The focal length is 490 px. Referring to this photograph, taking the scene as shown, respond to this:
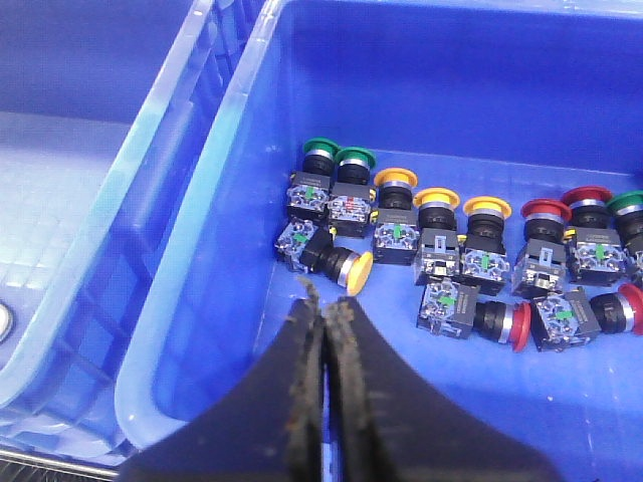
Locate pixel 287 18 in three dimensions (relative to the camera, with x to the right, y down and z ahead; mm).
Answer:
(-26, -148, 366)

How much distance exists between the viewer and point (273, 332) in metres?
0.38

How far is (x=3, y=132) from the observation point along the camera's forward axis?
50.9cm

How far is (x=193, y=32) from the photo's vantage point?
0.34m

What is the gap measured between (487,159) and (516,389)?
0.21 metres

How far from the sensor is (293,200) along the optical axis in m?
0.42

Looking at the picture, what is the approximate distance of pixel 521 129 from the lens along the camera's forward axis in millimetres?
430

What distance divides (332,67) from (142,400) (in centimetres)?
29.7

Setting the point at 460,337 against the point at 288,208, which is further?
the point at 288,208

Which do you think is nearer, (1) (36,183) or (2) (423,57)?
(2) (423,57)

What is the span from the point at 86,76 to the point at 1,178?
0.425 feet

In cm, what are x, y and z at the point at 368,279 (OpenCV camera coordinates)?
(3.8, 5.1, 40.7)

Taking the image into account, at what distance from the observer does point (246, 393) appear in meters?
0.07

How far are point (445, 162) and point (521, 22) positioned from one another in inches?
5.84

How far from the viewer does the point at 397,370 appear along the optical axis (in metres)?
0.08

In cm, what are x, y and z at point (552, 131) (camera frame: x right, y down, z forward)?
(19.7, -7.5, 42.7)

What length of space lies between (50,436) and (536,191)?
41.2 centimetres

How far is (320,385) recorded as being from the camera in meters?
0.10

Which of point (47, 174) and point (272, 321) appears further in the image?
point (47, 174)

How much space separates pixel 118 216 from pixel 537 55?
313mm

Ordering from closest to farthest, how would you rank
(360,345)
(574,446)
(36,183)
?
(360,345), (574,446), (36,183)

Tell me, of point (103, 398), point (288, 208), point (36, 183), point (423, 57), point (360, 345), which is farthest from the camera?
point (36, 183)

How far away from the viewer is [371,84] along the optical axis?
1.364 feet
